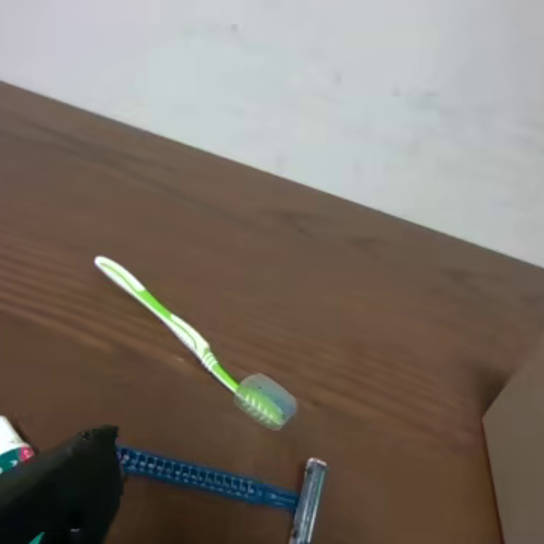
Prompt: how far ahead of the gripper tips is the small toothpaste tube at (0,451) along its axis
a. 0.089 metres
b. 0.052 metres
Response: a.

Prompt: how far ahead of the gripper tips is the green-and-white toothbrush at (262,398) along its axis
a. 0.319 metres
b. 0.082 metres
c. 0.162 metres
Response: c.

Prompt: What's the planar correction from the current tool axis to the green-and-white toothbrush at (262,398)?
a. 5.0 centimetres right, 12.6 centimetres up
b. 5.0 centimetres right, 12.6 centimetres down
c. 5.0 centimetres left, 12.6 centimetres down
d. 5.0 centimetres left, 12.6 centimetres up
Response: c.

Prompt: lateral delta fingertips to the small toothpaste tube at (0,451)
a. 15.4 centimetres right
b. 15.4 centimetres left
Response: b.

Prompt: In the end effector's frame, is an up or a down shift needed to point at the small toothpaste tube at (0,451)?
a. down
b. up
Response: a.

